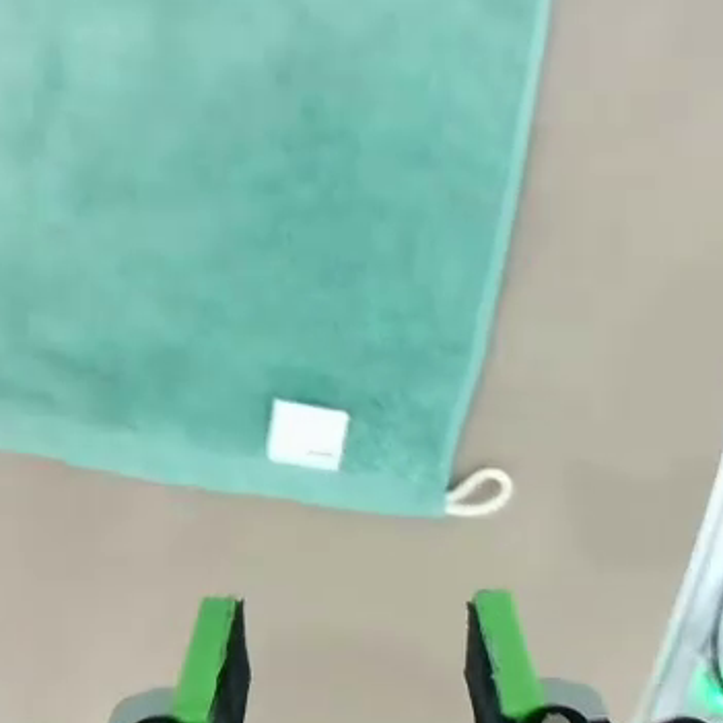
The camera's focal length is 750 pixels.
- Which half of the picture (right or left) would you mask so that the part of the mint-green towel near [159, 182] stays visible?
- right
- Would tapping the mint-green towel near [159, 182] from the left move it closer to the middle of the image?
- yes
